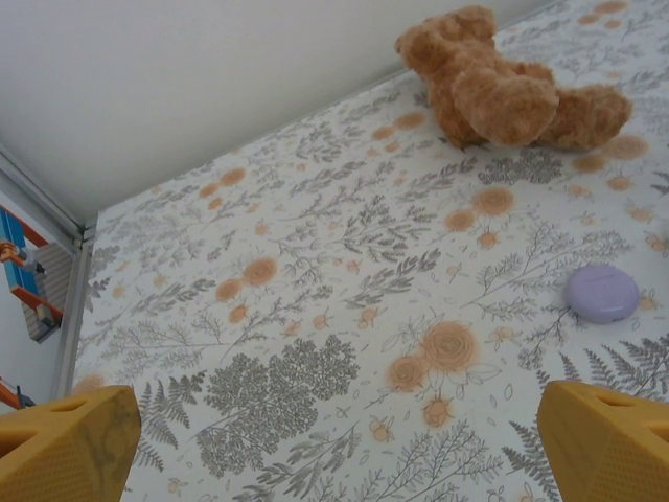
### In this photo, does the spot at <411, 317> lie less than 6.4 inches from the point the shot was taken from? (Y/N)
N.

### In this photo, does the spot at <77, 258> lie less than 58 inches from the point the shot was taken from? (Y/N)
Y.

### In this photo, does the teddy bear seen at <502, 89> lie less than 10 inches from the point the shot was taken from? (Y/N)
N.

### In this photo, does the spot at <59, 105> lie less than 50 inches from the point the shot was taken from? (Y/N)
Y.

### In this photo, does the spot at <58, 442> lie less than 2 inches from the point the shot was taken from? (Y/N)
N.

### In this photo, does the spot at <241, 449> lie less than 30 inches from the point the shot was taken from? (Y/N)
Y.

